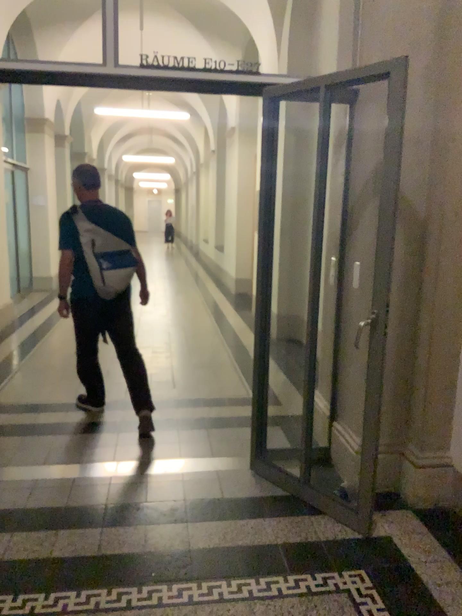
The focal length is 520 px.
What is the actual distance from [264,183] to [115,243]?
1126 mm

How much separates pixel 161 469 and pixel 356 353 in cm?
130

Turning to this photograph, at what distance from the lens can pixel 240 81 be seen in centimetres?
274

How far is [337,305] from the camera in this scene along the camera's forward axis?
9.97 ft

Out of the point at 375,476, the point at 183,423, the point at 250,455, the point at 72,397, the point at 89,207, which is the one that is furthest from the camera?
the point at 72,397

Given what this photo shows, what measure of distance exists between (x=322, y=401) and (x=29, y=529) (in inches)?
62.5

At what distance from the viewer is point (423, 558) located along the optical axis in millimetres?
2271

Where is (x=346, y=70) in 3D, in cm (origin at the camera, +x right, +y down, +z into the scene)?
(51, -102, 228)

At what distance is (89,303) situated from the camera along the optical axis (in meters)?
3.46

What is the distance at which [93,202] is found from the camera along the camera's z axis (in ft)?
11.4

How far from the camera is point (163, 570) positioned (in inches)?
84.8

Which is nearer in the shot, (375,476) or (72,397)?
(375,476)

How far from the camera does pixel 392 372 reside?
283 cm

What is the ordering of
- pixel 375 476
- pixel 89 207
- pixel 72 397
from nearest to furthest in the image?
1. pixel 375 476
2. pixel 89 207
3. pixel 72 397

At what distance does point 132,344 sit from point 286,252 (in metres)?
1.69

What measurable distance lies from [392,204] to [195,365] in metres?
3.03

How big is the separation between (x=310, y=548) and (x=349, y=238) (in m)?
1.59

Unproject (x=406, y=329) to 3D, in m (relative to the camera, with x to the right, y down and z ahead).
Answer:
(0.95, 0.15, 2.80)

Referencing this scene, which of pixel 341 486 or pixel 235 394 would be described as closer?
pixel 341 486

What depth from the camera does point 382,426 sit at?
110 inches

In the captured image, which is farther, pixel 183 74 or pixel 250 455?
pixel 250 455

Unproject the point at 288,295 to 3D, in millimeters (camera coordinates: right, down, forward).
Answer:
(508, -45, 4484)

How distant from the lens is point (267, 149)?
2896mm
